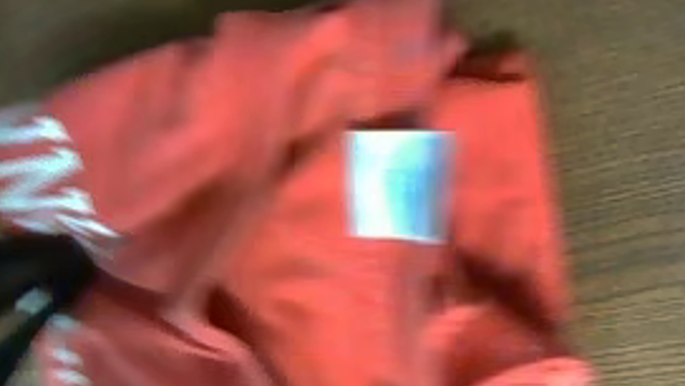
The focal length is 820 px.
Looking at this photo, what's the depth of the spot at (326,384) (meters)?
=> 0.285 m
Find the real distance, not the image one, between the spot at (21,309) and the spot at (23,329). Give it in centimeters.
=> 1.1 cm
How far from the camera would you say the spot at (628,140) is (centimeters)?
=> 25.5 cm
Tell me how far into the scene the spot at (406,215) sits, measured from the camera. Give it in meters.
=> 0.262 m
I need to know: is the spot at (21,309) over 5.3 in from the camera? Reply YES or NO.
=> YES
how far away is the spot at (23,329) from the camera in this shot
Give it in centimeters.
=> 33.7 cm
